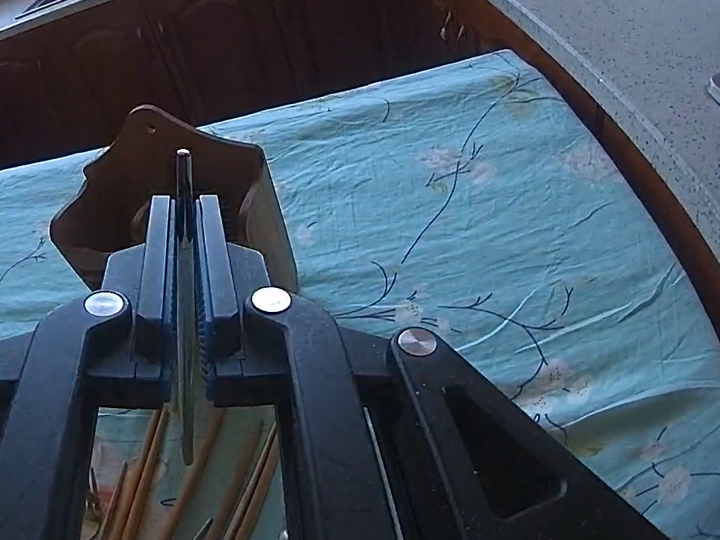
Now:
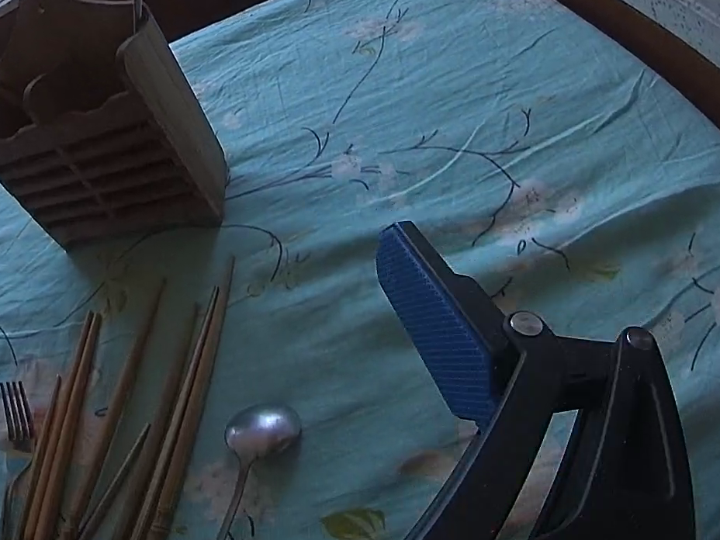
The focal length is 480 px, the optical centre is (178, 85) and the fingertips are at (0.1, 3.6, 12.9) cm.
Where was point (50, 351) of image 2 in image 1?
[115, 437]
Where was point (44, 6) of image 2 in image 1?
[155, 126]
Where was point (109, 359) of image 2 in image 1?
[176, 455]
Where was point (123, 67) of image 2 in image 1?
[243, 227]
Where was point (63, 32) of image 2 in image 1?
[173, 156]
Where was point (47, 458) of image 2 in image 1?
[114, 534]
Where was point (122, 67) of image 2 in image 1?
[242, 226]
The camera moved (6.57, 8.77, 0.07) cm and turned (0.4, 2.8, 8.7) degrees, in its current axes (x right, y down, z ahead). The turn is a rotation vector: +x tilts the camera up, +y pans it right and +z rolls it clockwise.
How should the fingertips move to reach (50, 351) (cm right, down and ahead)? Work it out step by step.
In image 1: (115, 437)
Lens distortion: too large to triangulate
Depth ~ 27.4 cm
Right of the camera ~ -8.4 cm
Down from the camera ~ 17.6 cm
Offset = (right, down, depth) - fingertips = (-8.4, 17.6, 27.4) - (0.1, 3.6, 12.9) = (-8.5, 14.0, 14.5) cm
Between the fingers? no
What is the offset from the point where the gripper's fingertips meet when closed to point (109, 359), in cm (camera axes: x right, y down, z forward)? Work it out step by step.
In image 1: (176, 455)
Lens distortion: too large to triangulate
Depth ~ 25.1 cm
Right of the camera ~ -4.1 cm
Down from the camera ~ 16.4 cm
Offset = (right, down, depth) - fingertips = (-4.1, 16.4, 25.1) - (0.1, 3.6, 12.9) = (-4.2, 12.8, 12.2) cm
Between the fingers? no
